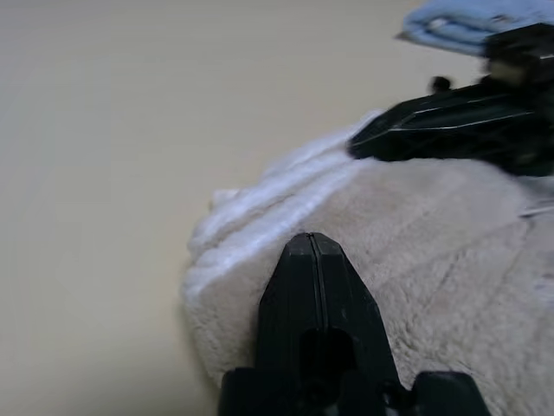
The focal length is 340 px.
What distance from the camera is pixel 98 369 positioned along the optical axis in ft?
0.337

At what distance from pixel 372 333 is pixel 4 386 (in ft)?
0.354

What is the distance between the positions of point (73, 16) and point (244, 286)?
1.422ft

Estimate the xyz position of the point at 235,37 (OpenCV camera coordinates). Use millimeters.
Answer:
(-45, -189, 364)

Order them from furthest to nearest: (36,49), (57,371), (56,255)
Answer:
1. (36,49)
2. (56,255)
3. (57,371)

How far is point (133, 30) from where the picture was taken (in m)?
0.367

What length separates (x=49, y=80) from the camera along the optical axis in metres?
0.266

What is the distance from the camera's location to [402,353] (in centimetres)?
11.6

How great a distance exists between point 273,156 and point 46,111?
16.3 cm

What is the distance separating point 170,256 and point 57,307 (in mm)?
42

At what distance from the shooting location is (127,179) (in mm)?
176

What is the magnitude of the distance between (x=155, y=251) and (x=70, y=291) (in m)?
0.033

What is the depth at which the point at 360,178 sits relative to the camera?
18.9 cm

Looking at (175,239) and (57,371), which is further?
(175,239)

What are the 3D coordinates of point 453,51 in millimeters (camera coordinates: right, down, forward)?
(189, -174, 362)

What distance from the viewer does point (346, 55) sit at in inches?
13.22

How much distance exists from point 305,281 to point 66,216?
0.379ft

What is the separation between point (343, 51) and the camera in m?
0.344

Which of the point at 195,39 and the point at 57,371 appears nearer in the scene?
the point at 57,371

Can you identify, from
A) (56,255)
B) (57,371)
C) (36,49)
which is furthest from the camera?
(36,49)

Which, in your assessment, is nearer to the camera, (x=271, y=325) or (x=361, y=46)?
(x=271, y=325)

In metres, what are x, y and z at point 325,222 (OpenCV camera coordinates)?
(0.024, 0.004, 0.166)

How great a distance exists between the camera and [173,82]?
0.886 ft
